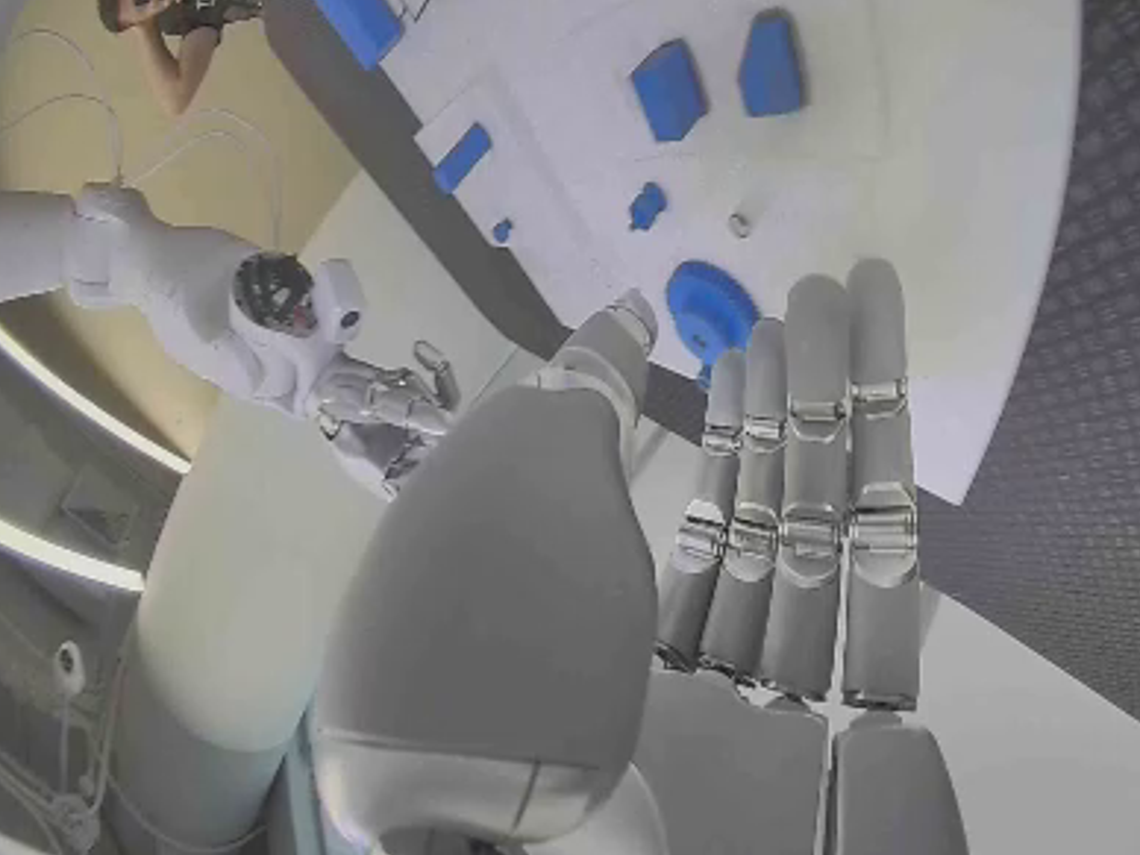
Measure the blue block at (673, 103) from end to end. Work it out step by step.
True span ≈ 2.3 cm
Endpoints: (656, 52), (684, 136)
Span in pixels = √((684 − 656)² + (136 − 52)²) = 89 px
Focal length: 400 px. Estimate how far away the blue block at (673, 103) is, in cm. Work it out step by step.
Distance from the camera = focal length × true span ÷ span in pixels = 400 × 2.3 ÷ 89 = 10.3 cm
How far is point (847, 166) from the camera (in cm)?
10.4
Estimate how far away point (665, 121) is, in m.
0.11
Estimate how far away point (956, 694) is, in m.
0.62
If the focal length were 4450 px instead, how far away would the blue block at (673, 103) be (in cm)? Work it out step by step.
Distance from the camera = focal length × true span ÷ span in pixels = 4450 × 2.3 ÷ 89 = 115.0 cm
